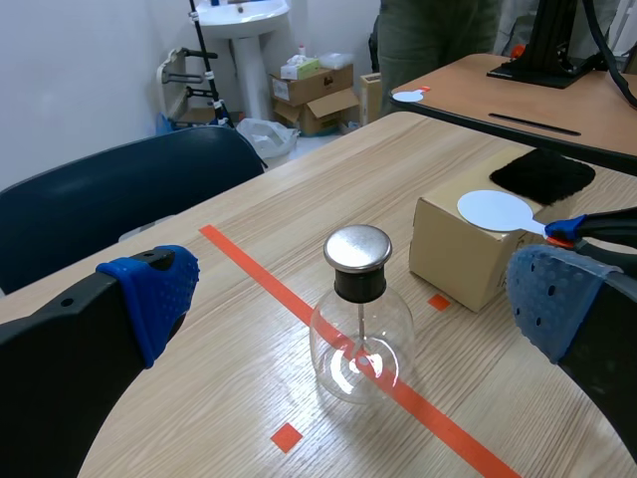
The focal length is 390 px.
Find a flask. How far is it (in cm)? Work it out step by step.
Position in the image: (359, 342)
Edges: (311, 315), (409, 311)
Size in pixels = sqrt((409 - 311)**2 + (315 - 311)**2) = 98 px
True size ~ 8.2 cm
Distance from the camera = focal length * true size / size in pixels = 390 * 8.2 / 98 = 32.6 cm
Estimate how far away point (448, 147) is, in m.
0.71
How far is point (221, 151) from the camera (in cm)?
67.7
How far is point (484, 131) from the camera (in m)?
0.78
